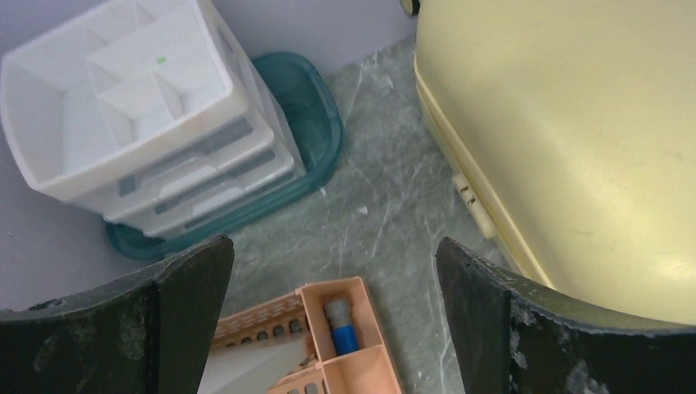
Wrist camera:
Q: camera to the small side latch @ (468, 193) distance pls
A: approximately 0.388 m
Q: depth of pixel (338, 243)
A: approximately 0.501 m
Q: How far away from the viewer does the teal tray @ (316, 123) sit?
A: approximately 0.575 m
